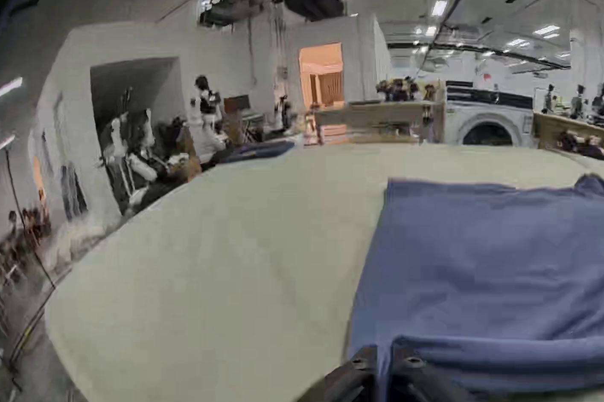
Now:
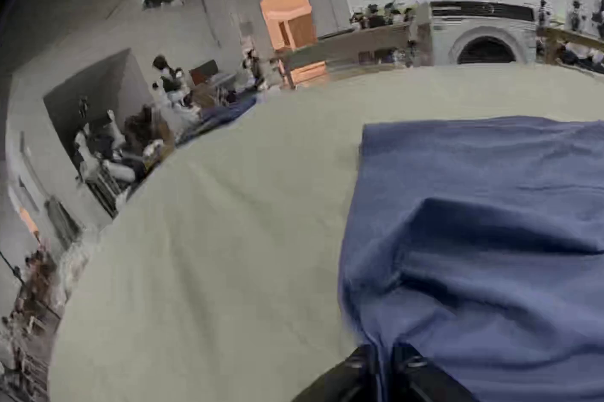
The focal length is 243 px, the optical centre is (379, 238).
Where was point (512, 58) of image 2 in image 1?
[510, 141]
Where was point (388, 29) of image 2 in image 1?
[408, 105]
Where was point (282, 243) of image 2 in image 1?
[334, 230]
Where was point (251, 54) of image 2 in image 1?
[284, 100]
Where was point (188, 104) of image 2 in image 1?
[218, 130]
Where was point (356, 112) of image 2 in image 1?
[380, 169]
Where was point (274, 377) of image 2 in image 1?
[328, 285]
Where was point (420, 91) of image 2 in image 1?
[427, 162]
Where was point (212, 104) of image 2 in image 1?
[238, 137]
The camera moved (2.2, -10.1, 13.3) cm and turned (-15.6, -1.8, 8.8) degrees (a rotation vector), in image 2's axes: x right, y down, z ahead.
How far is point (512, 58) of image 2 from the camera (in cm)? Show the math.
Same point in image 1: (510, 141)
Lens distortion: too large to triangulate
Depth by eye ≈ 93.4 cm
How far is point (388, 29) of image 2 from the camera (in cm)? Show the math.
Same point in image 1: (408, 105)
Lens distortion: too large to triangulate
Depth by eye ≈ 91.7 cm
